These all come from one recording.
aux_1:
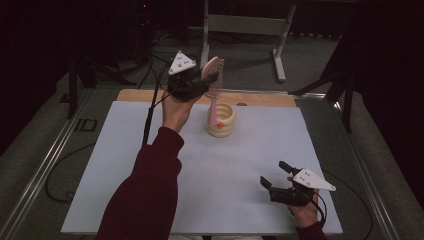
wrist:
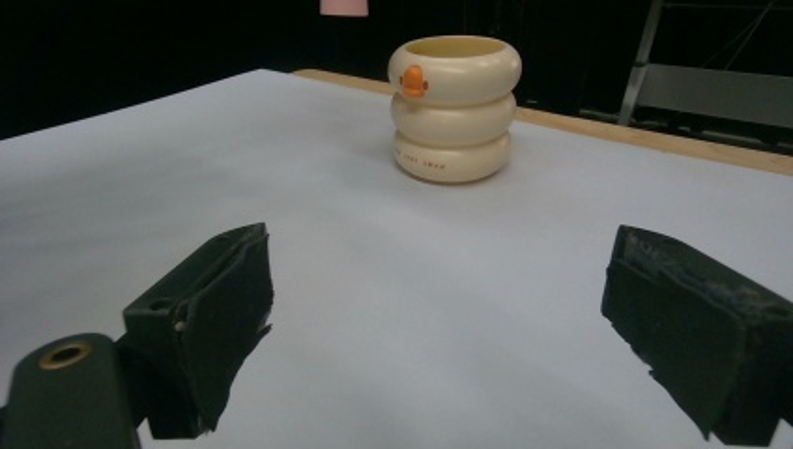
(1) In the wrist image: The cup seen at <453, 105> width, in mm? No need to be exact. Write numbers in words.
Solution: Ninety-four millimetres.
